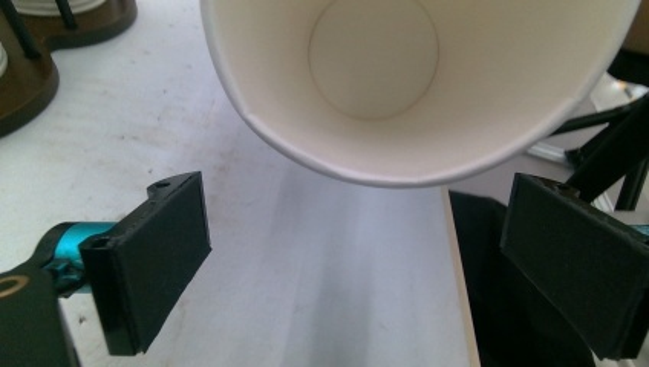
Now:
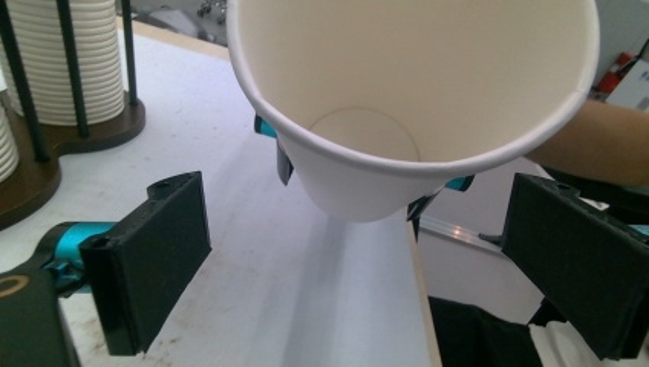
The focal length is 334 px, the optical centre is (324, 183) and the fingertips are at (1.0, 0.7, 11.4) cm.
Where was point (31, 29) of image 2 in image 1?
out of view
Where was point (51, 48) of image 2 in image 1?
out of view
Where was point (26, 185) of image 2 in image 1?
[24, 85]
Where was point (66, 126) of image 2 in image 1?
[50, 16]
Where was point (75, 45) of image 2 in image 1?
out of view
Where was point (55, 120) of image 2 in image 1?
[35, 8]
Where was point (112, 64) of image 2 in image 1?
out of view
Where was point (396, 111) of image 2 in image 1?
out of view
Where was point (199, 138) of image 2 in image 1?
[200, 27]
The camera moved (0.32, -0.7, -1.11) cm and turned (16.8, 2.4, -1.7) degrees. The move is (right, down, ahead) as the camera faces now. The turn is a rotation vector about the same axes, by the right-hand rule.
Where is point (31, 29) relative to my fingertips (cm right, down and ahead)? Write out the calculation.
Same point in image 1: out of view, so can't triangulate
Depth ≈ 21.2 cm
Right of the camera ≈ -18.8 cm
Down from the camera ≈ -9.9 cm
From the fingertips = (right, down, depth) - fingertips = (-18.8, -9.9, 21.2) - (1.0, 0.7, 11.4) = (-19.8, -10.6, 9.8) cm
Between the fingers? no
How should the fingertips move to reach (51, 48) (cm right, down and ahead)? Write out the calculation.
Same point in image 1: out of view, so can't triangulate
Depth ≈ 22.0 cm
Right of the camera ≈ -18.3 cm
Down from the camera ≈ -9.1 cm
From the fingertips = (right, down, depth) - fingertips = (-18.3, -9.1, 22.0) - (1.0, 0.7, 11.4) = (-19.3, -9.8, 10.6) cm
Between the fingers? no
